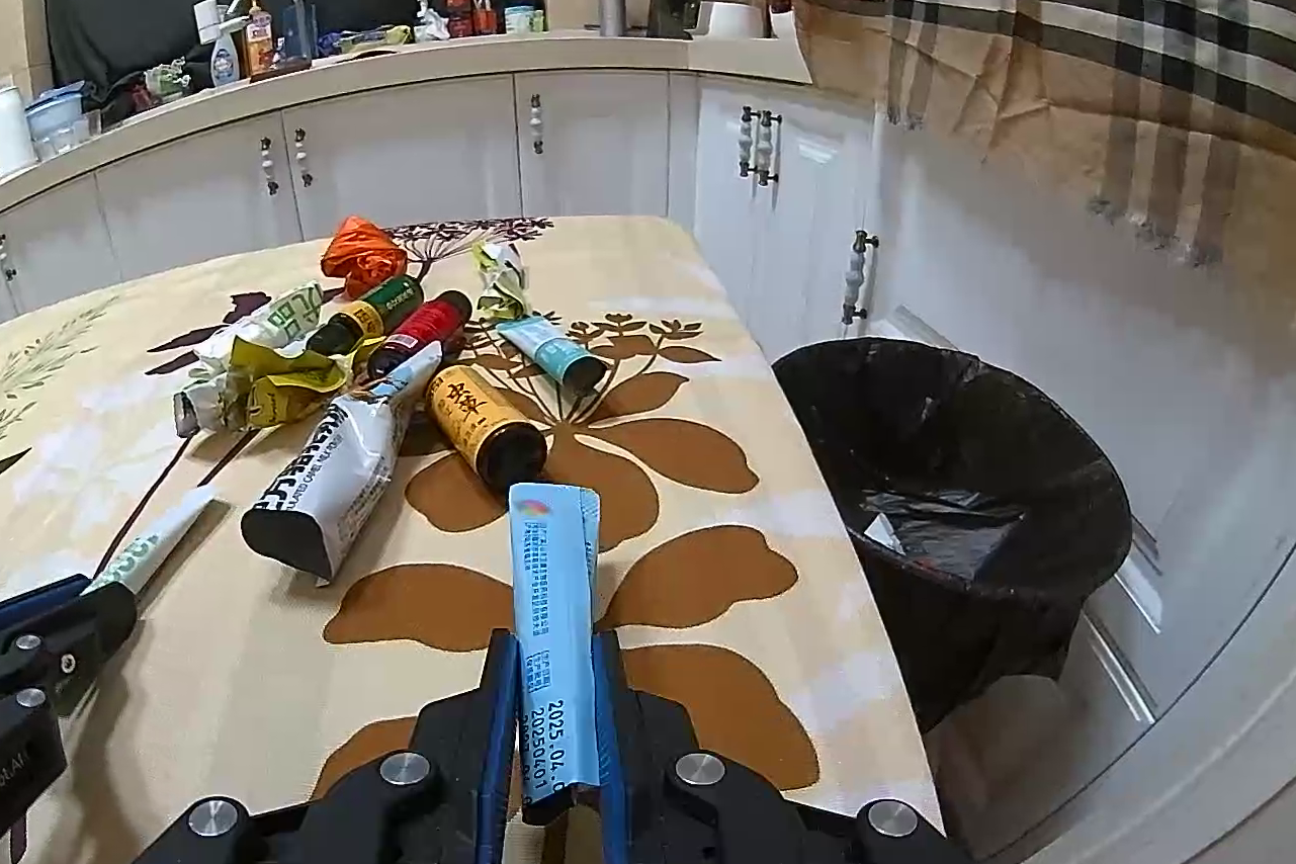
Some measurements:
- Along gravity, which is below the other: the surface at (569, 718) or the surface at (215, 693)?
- The surface at (215, 693)
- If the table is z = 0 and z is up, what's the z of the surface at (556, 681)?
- 29 millimetres
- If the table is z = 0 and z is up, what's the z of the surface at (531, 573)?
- 28 millimetres
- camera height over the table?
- 125 millimetres
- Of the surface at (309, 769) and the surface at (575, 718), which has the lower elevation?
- The surface at (309, 769)
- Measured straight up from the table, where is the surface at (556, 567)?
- 27 millimetres
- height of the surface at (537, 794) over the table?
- 24 millimetres
